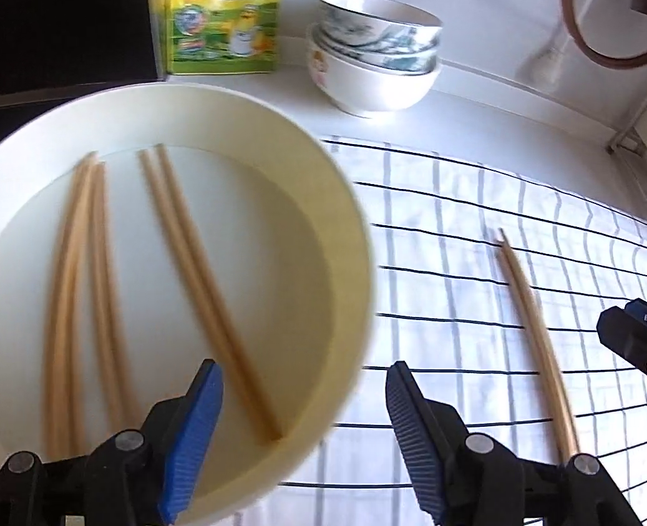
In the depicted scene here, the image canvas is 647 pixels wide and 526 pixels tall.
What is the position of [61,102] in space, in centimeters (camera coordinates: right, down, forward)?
(-30.8, -19.4, 34.6)

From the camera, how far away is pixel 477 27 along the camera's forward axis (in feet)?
1.25

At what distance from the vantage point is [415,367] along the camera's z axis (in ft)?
0.82

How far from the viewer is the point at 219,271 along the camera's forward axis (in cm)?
23.6

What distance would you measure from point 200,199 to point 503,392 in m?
0.26

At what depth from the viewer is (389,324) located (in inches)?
10.37

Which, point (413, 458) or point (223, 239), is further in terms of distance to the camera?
point (223, 239)

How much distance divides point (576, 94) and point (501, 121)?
14.6 centimetres

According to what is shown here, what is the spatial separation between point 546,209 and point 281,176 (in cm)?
26.9

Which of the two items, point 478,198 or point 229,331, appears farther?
point 478,198

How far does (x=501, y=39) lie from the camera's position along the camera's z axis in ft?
1.27

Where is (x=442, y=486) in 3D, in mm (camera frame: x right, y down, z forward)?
(26, 47, 69)

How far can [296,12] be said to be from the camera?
0.37 metres

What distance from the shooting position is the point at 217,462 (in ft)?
0.58

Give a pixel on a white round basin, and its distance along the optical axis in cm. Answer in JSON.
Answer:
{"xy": [355, 253], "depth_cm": 21.1}

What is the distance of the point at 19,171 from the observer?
0.22 meters

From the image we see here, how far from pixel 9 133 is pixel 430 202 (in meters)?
0.47

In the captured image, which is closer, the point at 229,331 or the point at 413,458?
the point at 413,458
